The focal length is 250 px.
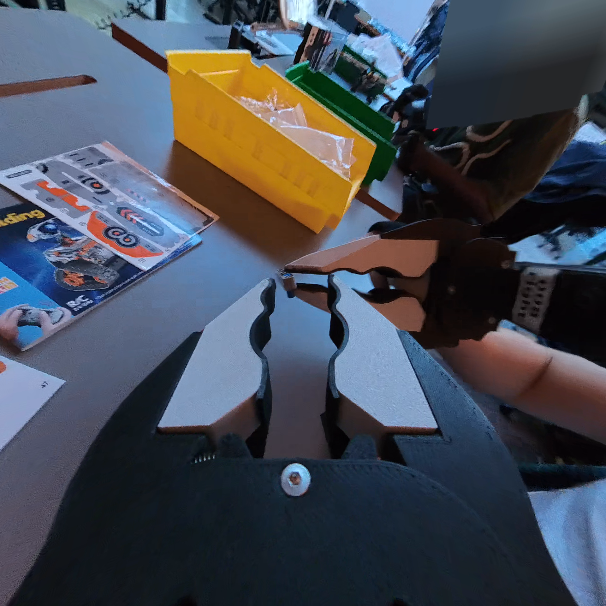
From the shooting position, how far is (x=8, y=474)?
0.490 feet

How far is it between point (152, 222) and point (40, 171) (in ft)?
0.369

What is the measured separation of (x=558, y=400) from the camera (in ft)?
0.997

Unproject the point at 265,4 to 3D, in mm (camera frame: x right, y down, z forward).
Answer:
(-511, -4108, 3504)

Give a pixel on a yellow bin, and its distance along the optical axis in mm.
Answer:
(249, 154), 361 mm

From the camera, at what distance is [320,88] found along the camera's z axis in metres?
0.664

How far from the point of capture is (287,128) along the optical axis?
0.404m

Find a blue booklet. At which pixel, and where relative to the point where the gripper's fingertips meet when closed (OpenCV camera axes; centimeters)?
(49,262), offset (-21.6, -2.0, 6.5)

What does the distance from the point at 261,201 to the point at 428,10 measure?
11.968 ft

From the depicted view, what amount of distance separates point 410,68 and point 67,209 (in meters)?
4.094

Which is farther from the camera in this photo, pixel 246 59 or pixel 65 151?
pixel 246 59

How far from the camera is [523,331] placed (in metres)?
1.137

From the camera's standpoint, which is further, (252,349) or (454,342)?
(454,342)

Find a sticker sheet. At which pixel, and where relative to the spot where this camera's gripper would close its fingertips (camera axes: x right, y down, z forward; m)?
(108, 203), offset (-0.211, -0.094, 0.123)

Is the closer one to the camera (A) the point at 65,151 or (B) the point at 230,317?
(B) the point at 230,317

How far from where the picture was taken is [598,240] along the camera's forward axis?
13.974 feet

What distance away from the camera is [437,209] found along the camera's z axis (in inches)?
35.22

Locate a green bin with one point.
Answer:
(344, 101)

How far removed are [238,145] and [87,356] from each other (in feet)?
1.041

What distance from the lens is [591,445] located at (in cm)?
137.8

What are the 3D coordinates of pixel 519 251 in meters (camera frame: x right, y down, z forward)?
(2.901, -0.691, 3.405)
